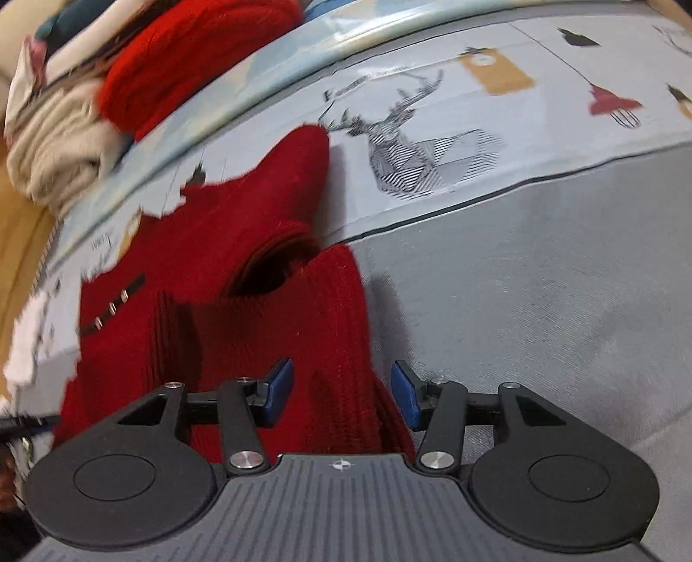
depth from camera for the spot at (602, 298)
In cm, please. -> about 15.6 centimetres
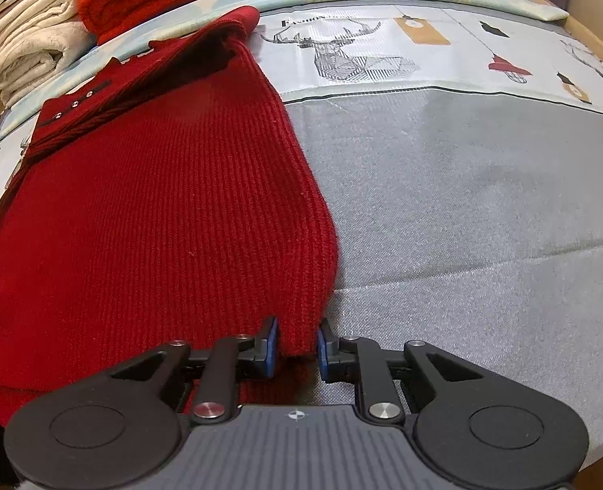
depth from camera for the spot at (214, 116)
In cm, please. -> about 27.1 centimetres
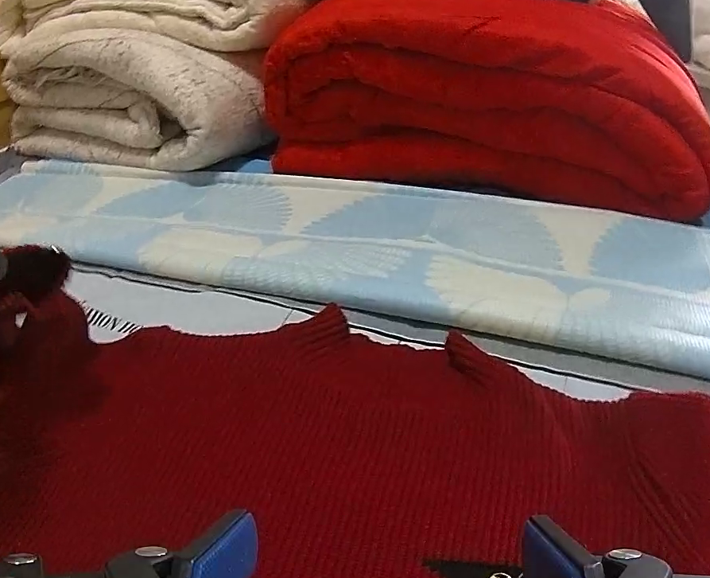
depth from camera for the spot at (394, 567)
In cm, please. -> about 28.5 centimetres
